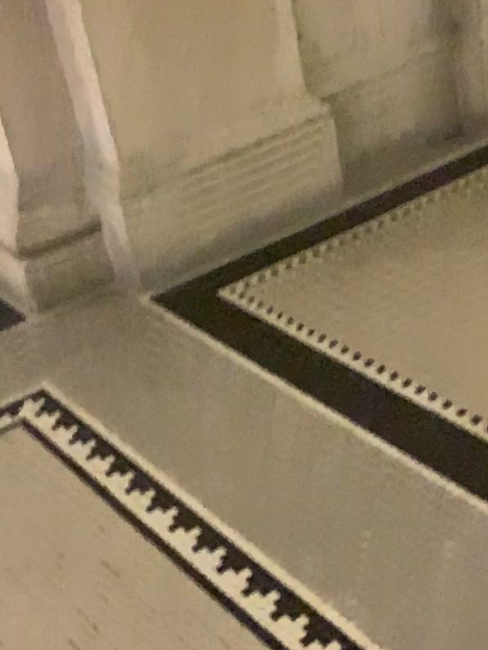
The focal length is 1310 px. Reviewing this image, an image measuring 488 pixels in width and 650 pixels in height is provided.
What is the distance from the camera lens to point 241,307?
297cm

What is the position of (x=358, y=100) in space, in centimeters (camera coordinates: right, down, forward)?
(29, -58, 341)

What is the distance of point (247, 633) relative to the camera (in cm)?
197

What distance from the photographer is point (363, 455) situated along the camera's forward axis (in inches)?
92.1

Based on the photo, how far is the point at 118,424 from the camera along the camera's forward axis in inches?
102

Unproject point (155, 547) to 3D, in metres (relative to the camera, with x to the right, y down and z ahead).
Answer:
(-0.15, 0.38, 2.20)

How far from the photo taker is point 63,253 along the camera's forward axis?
3.16 metres

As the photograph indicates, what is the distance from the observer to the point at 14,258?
3.19m

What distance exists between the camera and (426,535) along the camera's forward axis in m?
2.10

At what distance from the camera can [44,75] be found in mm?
2990

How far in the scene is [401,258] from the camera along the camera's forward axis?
304 cm

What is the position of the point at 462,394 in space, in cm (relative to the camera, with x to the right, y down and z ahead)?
(41, 13, 246)
